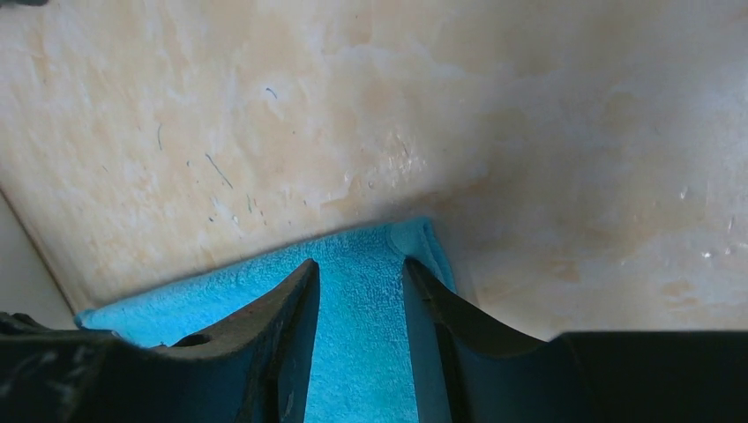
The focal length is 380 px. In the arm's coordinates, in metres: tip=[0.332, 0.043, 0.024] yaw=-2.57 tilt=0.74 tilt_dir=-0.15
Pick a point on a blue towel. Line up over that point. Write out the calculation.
Blue towel: at (362, 391)
Where the gripper would land: (380, 254)
Offset right in the picture ~ -0.013 m
Offset up in the picture ~ -0.090 m
Picture right, in the arm's axes = (cos(yaw), sin(yaw)) = (cos(-2.57), sin(-2.57)) = (-0.841, -0.541)
Picture up, in the arm's axes = (-sin(yaw), cos(yaw)) = (0.541, -0.841)
Move = offset right * picture right + offset up * picture up = -0.013 * (-0.841, -0.541) + (-0.090) * (0.541, -0.841) = (-0.038, 0.083) m
Goal = tip + move = (0.332, 0.043) + (-0.038, 0.083) = (0.294, 0.126) m
Distance to move = sqrt((-0.038)**2 + 0.083**2) = 0.091 m
Lined up before moving (within 0.02 m)? 0.091 >= 0.02, so no
